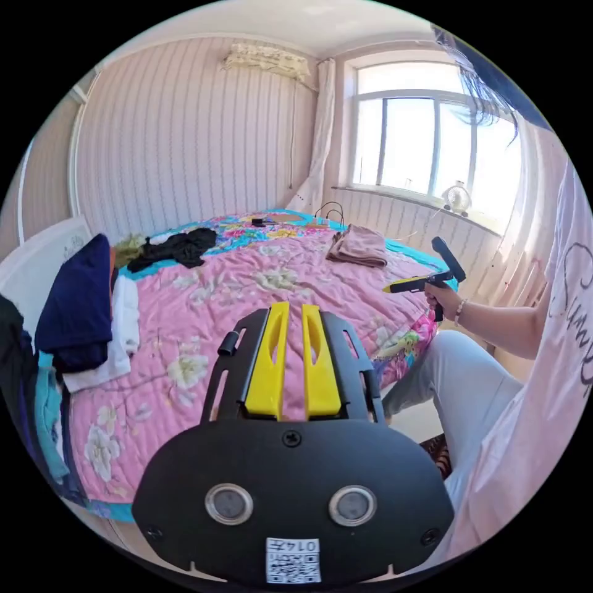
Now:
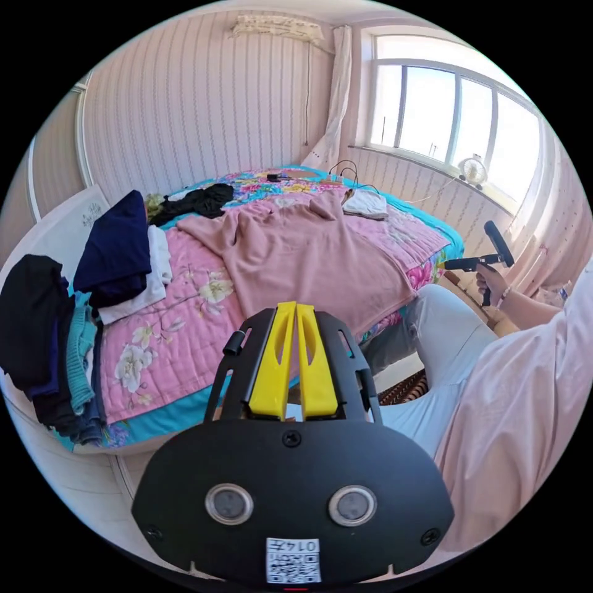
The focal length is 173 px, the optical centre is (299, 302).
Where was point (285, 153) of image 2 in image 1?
[270, 197]
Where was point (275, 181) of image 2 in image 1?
[260, 226]
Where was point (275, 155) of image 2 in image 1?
[261, 199]
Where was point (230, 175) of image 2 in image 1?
[215, 219]
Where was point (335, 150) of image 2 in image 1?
[319, 192]
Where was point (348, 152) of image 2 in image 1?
[331, 194]
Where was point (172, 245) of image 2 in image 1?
[144, 300]
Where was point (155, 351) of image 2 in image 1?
[121, 441]
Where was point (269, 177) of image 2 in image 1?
[253, 222]
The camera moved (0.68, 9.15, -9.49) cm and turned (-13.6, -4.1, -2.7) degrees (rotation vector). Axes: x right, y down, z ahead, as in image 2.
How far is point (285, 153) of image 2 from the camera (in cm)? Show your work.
Match in image 1: (270, 197)
Lens distortion: too large to triangulate
Estimated depth: about 174.2 cm
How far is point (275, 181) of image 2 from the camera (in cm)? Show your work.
Match in image 1: (260, 226)
Lens distortion: too large to triangulate
Estimated depth: about 124.9 cm
